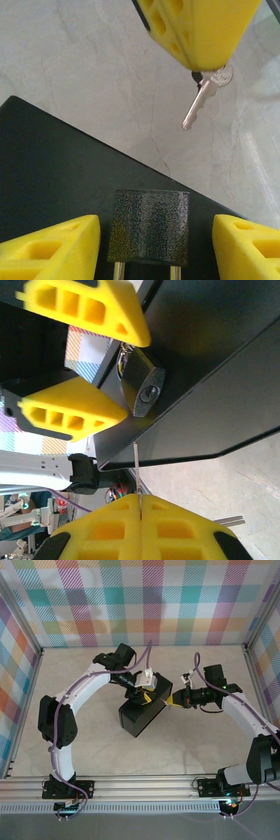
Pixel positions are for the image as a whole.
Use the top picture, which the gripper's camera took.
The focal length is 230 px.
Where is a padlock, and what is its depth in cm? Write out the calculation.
Pixel: (149, 224)
Edge pixels: (110, 234), (187, 235)
Apparent size = √((187 − 110)² + (235 − 234)²) = 77 px
Physical size ≈ 3.0 cm
Depth = focal length × physical size ÷ apparent size = 230 × 3.0 ÷ 77 = 9.0 cm
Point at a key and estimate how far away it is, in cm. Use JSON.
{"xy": [204, 94], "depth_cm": 9.9}
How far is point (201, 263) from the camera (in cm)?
9.5
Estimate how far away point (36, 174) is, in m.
0.113
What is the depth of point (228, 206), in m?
0.270
